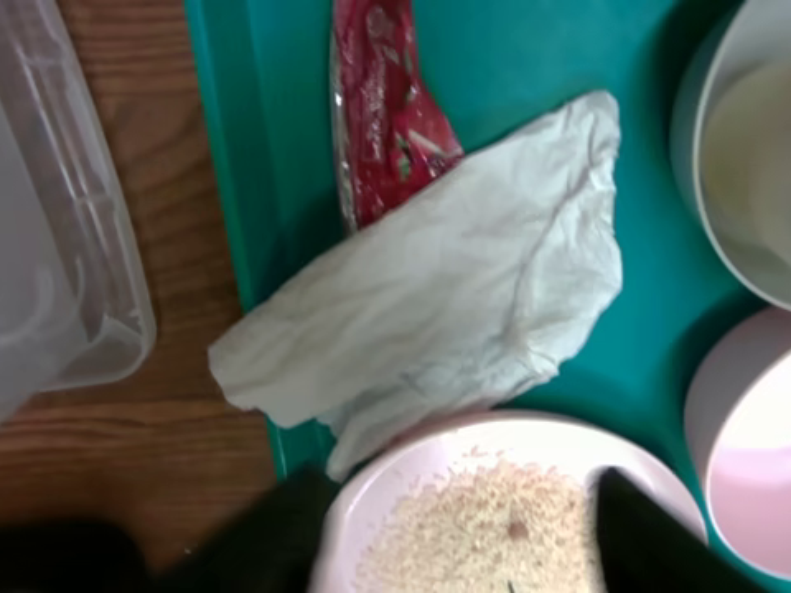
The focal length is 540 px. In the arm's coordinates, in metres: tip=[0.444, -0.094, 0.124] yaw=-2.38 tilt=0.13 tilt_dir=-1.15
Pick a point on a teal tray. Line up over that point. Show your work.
Teal tray: pixel (518, 55)
Where the gripper would land: (448, 295)
Error right in the image ≈ 0.024 m
Error up in the image ≈ 0.083 m
Image right, in the arm's axes = (cos(yaw), sin(yaw)) = (cos(-2.38), sin(-2.38)) = (-0.724, -0.690)
Image up, in the arm's axes = (-sin(yaw), cos(yaw)) = (0.690, -0.724)
Move = error right * image right + error up * image up = 0.024 * (-0.724, -0.690) + 0.083 * (0.690, -0.724) = (0.040, -0.077) m
Target = tip + move = (0.444, -0.094) + (0.040, -0.077) = (0.484, -0.171) m
Length of the move = sqrt(0.040^2 + (-0.077)^2) = 0.087 m
Lined up already (within 0.02 m)? 0.087 >= 0.02, so no
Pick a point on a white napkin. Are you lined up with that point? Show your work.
White napkin: pixel (434, 318)
Where the gripper would land: (448, 295)
Error right in the image ≈ -0.005 m
Error up in the image ≈ -0.009 m
Image right, in the arm's axes = (cos(yaw), sin(yaw)) = (cos(-2.38), sin(-2.38)) = (-0.724, -0.690)
Image up, in the arm's axes = (-sin(yaw), cos(yaw)) = (0.690, -0.724)
Move = error right * image right + error up * image up = -0.005 * (-0.724, -0.690) + (-0.009) * (0.690, -0.724) = (-0.003, 0.010) m
Target = tip + move = (0.444, -0.094) + (-0.003, 0.010) = (0.441, -0.084) m
Length of the move = sqrt((-0.003)^2 + 0.010^2) = 0.010 m
Lined up (within 0.02 m)? 0.010 < 0.02, so yes
